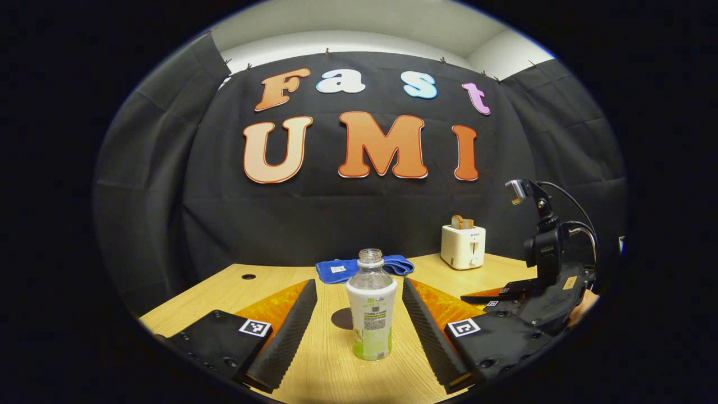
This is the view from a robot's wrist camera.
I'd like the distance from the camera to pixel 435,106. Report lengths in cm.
63.8 centimetres
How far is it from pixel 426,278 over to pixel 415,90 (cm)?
88.4 centimetres
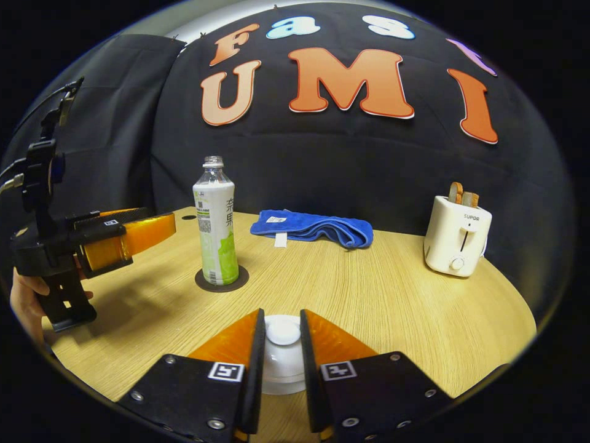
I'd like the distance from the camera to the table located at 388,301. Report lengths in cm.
28.0 centimetres
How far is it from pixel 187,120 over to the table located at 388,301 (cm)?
96.2 centimetres
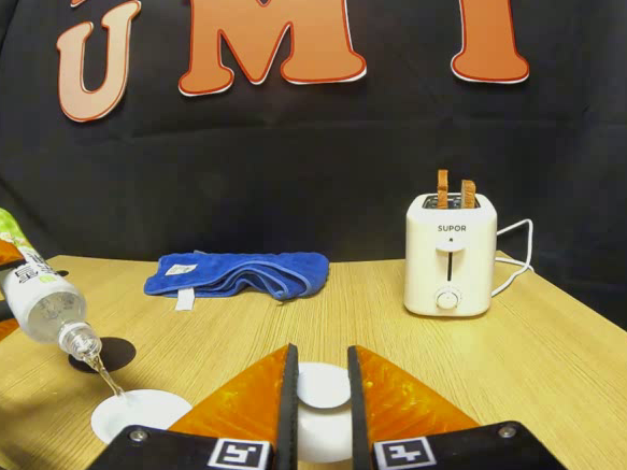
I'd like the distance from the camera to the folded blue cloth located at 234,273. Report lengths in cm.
62.1 centimetres
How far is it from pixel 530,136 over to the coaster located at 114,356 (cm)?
81.6 centimetres
